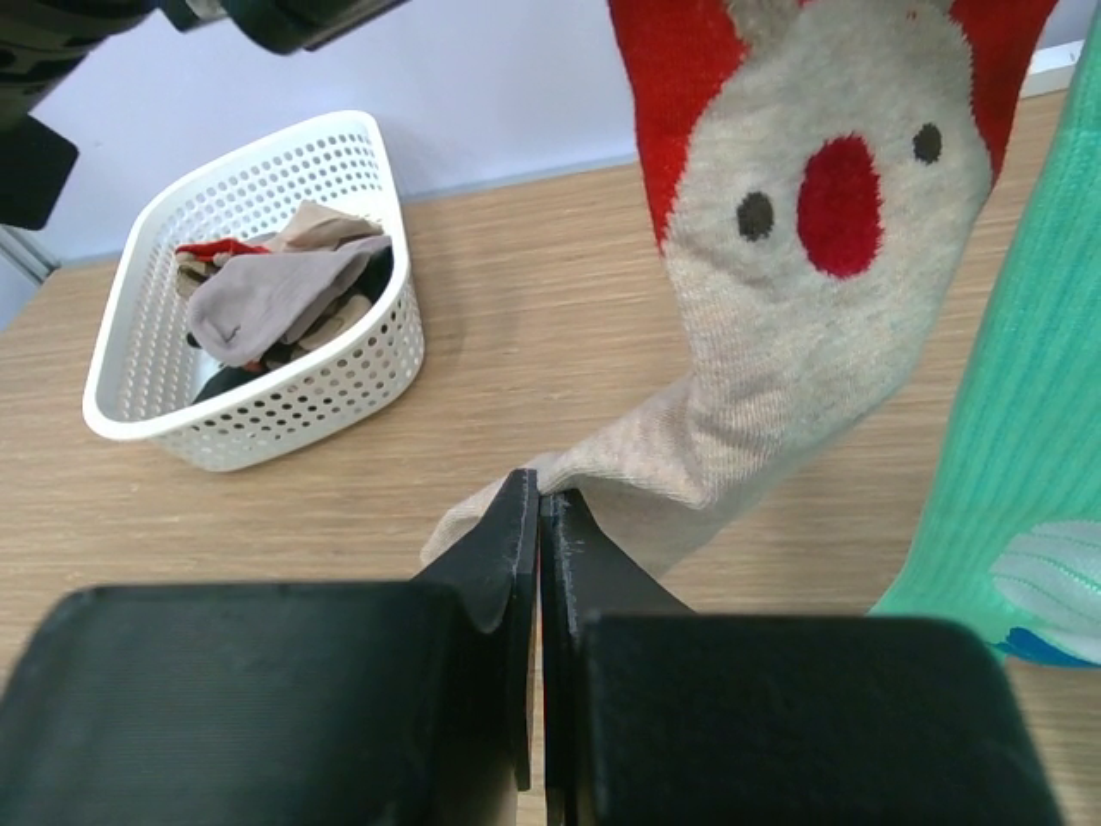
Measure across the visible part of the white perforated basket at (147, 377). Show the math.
Physical span: about 24.2 cm
Opposite edges: (91, 363), (407, 245)
Apparent span = sqrt((407 - 91)^2 + (363 - 245)^2) = 337 px
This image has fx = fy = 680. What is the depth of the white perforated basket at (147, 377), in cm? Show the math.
Depth = focal length * physical span / apparent span = 680 * 24.2 / 337 = 48.8 cm
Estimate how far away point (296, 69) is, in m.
0.607
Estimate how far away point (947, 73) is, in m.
0.090
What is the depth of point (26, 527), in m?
0.517
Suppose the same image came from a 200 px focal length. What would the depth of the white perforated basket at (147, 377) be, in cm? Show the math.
Depth = focal length * physical span / apparent span = 200 * 24.2 / 337 = 14.4 cm
